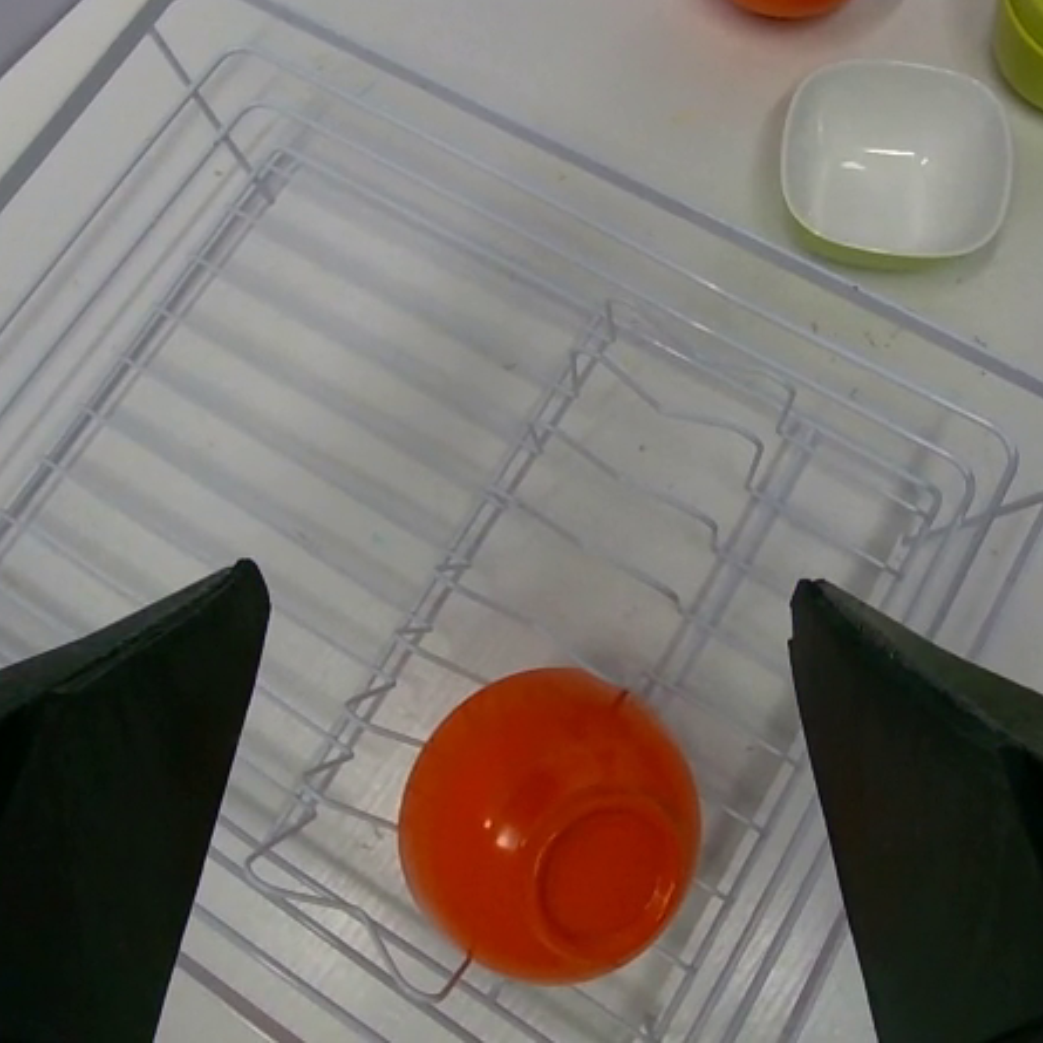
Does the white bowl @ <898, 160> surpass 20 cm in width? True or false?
False
